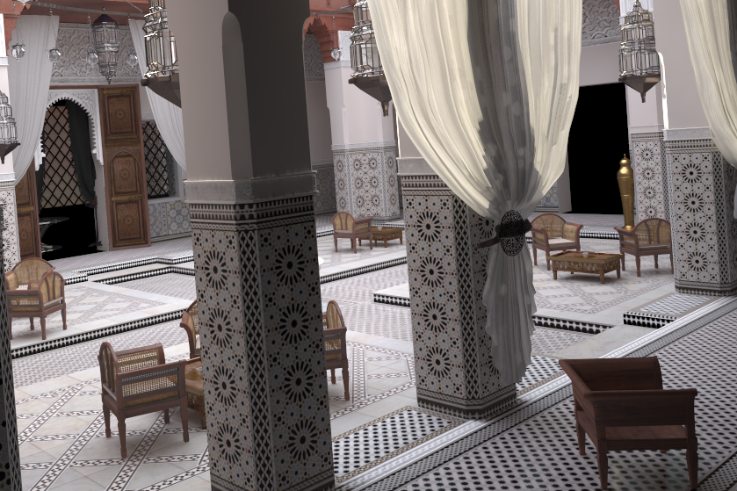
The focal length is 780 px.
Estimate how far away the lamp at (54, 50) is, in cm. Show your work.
Opposite edges: (52, 5), (52, 62)
Actual size ≈ 35.0 cm
Apparent size = 62 − 5 = 57 px
Depth = focal length × actual size ÷ apparent size = 780 × 35.0 ÷ 57 = 478.9 cm
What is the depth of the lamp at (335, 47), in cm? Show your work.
Opposite edges: (335, 16), (335, 60)
Actual size ≈ 32.8 cm
Apparent size = 60 − 16 = 44 px
Depth = focal length × actual size ÷ apparent size = 780 × 32.8 ÷ 44 = 581.5 cm
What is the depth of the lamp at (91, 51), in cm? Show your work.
Opposite edges: (90, 15), (89, 66)
Actual size ≈ 32.6 cm
Apparent size = √((90 − 89)² + (66 − 15)²) = 51 px
Depth = focal length × actual size ÷ apparent size = 780 × 32.6 ÷ 51 = 498.6 cm
